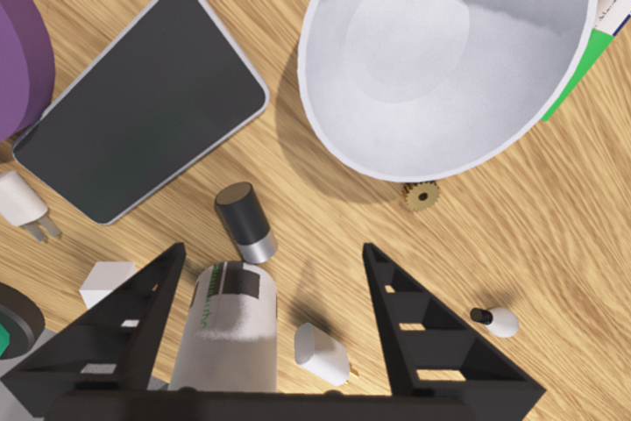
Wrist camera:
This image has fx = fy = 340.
How far must the jaws travel forward to reach the level of the can seen at [230, 331]?
1.6 centimeters.
How far must the jaws travel forward to reach the level of the battery seen at [247, 222]?
5.9 centimeters.
How far must the jaws travel forward to reach the level of the phone seen at [144, 110]?
7.5 centimeters.
